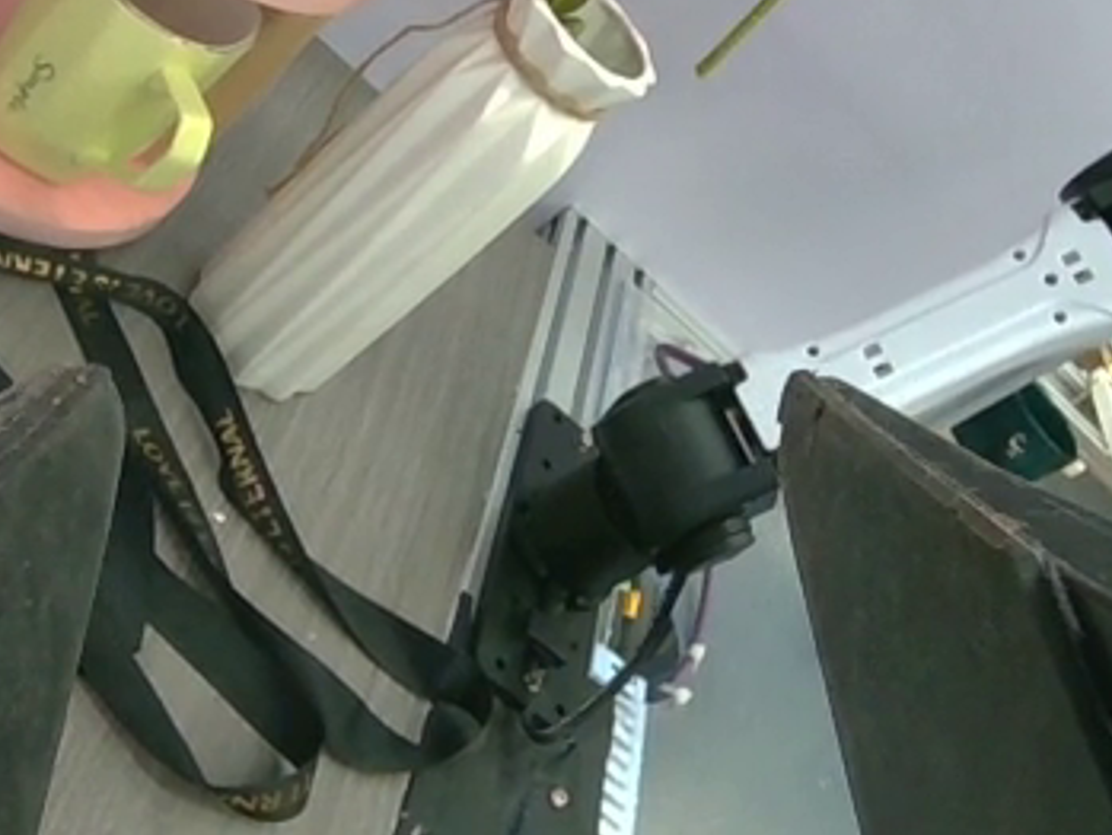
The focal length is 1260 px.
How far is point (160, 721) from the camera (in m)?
0.462
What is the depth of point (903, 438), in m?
0.116
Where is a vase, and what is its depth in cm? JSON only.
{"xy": [454, 151], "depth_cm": 50.1}
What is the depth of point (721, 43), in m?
0.837
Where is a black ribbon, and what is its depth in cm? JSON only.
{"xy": [262, 674], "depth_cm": 50.2}
